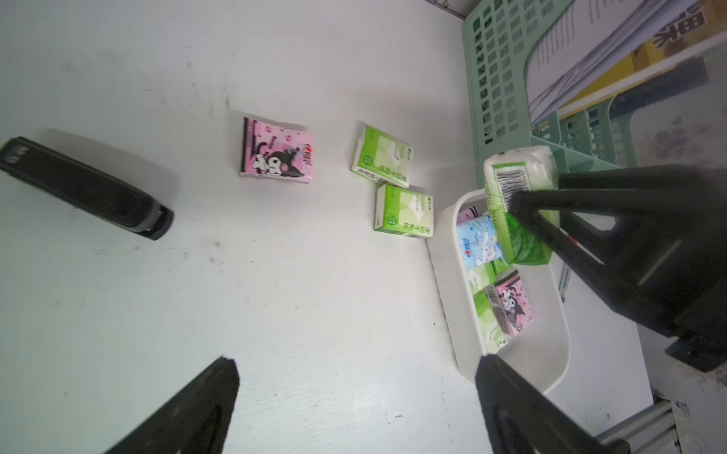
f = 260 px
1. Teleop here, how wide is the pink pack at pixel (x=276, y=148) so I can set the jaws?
69 mm
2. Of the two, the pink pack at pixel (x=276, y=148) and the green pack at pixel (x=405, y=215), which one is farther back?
the green pack
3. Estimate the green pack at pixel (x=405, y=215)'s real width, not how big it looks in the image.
53 mm
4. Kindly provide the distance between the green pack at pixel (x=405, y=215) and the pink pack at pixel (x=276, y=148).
162 mm
